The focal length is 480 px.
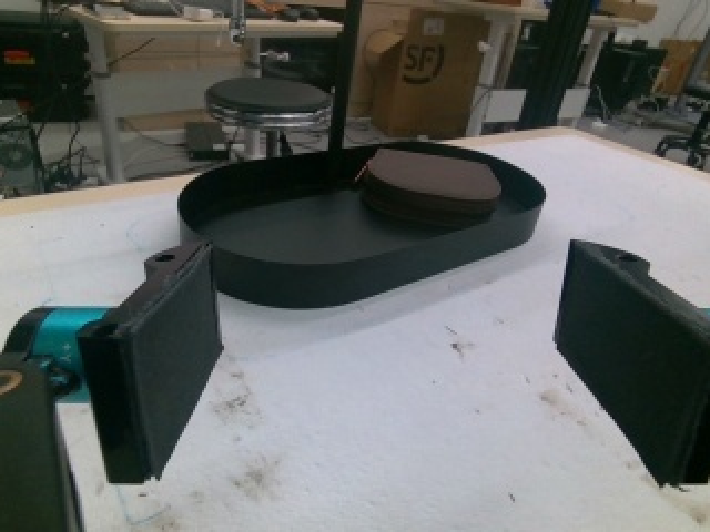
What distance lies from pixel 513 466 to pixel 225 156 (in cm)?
213.2

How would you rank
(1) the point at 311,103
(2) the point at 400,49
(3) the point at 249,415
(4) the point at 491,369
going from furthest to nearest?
1. (2) the point at 400,49
2. (1) the point at 311,103
3. (4) the point at 491,369
4. (3) the point at 249,415

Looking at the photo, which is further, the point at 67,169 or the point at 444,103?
the point at 444,103

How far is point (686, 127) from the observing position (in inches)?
140.34

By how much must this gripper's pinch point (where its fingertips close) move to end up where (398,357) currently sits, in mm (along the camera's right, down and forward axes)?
(14, 40, 133)

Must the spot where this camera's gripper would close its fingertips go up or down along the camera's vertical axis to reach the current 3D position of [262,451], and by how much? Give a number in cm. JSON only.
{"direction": "down", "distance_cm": 6.7}

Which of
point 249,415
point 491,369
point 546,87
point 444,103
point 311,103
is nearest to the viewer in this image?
point 249,415

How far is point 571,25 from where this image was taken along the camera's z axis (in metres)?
1.28

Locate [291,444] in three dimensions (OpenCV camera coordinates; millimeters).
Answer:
(-26, 73, 196)

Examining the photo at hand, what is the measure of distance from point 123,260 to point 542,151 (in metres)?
0.50

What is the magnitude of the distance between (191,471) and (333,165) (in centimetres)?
27.8

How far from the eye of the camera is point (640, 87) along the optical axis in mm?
3849

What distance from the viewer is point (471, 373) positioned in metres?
0.24

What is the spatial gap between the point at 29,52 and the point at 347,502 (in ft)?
8.69

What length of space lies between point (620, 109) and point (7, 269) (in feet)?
14.46

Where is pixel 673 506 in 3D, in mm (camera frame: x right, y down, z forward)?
(126, 96, 192)

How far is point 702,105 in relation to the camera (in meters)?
2.92

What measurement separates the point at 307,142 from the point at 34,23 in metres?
1.32

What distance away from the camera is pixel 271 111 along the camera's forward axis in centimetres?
108.7

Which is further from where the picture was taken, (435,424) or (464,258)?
(464,258)

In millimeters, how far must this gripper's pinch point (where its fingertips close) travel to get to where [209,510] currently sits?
113

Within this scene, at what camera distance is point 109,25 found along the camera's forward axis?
1121 millimetres

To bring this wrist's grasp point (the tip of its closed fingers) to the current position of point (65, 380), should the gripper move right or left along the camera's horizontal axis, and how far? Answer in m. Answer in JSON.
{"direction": "left", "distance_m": 0.051}

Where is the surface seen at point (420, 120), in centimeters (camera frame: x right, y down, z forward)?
(37.1, -82.4, 273.7)

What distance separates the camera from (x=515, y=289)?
1.036 feet

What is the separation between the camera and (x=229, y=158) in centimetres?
216.0

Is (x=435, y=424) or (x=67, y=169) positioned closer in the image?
(x=435, y=424)
